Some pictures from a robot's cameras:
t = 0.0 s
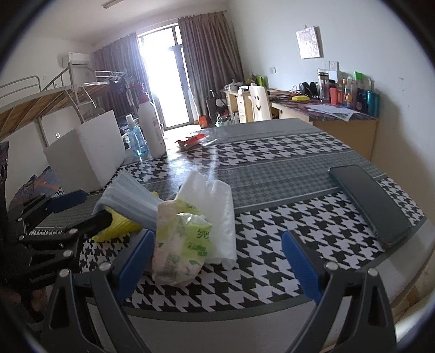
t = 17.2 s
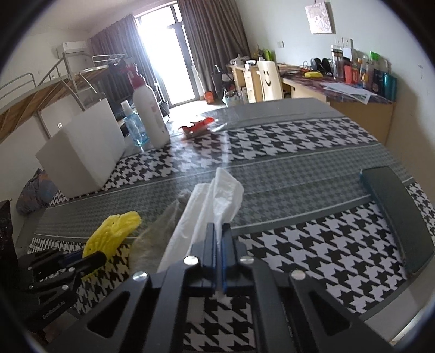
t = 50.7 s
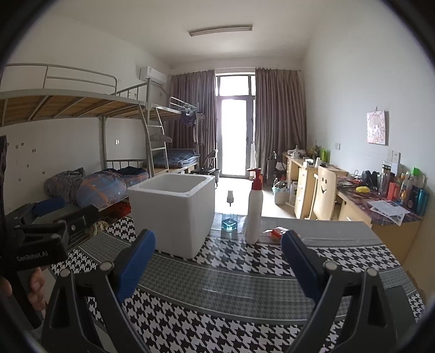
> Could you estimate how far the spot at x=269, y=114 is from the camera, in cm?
336.6 cm.
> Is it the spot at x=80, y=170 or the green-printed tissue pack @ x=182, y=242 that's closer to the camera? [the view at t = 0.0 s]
The green-printed tissue pack @ x=182, y=242.
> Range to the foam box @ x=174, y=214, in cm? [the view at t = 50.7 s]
32.5 cm.
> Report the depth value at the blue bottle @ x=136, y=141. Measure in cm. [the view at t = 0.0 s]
43.3 cm.
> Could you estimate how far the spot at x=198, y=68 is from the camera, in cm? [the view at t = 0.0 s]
294.3 cm.
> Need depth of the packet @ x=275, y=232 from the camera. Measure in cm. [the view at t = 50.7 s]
42.5 cm.
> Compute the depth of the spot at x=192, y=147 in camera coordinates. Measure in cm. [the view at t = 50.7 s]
393.1 cm.
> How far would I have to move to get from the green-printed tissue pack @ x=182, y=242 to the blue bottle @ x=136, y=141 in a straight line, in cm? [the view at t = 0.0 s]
40.1 cm.
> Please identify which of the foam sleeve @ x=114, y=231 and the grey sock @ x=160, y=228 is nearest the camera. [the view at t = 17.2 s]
The foam sleeve.
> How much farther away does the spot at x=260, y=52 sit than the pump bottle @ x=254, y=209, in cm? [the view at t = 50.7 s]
234.0 cm.
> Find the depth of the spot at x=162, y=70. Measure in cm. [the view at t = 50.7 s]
329.3 cm.
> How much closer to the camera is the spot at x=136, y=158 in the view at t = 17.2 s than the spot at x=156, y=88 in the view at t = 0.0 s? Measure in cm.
282.4 cm.
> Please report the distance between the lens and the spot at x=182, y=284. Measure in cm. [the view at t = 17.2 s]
6.1 cm.
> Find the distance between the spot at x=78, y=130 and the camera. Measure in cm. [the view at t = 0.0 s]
24.4 cm.
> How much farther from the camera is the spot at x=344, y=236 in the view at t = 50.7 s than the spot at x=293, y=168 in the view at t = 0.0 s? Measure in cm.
12.6 cm.
